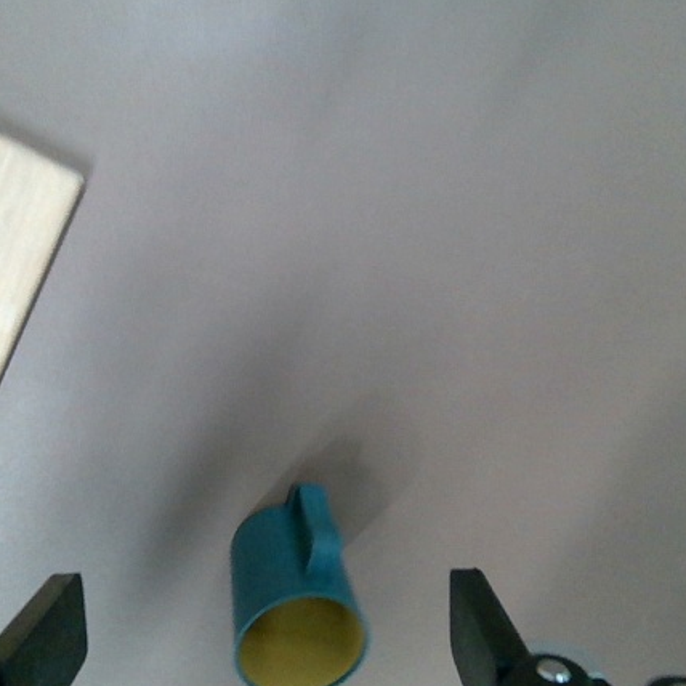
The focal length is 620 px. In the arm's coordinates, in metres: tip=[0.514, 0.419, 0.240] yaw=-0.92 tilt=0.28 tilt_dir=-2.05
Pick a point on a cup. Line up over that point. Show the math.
Cup: at (298, 614)
Going straight down, the gripper lands at: (240, 312)
Gap right in the image ≈ 0.026 m
Gap up in the image ≈ -0.196 m
Image right, in the arm's axes = (cos(yaw), sin(yaw)) = (cos(-0.92), sin(-0.92)) = (0.606, -0.796)
Image up, in the arm's axes = (-sin(yaw), cos(yaw)) = (0.796, 0.606)
Move = gap right × image right + gap up × image up = 0.026 × (0.606, -0.796) + (-0.196) × (0.796, 0.606) = (-0.140, -0.139) m
Goal = tip + move = (0.514, 0.419) + (-0.140, -0.139) = (0.374, 0.280) m
Distance to move = √((-0.140)² + (-0.139)²) = 0.197 m
Lined up already (within 0.02 m)? 0.197 ≥ 0.02, so no
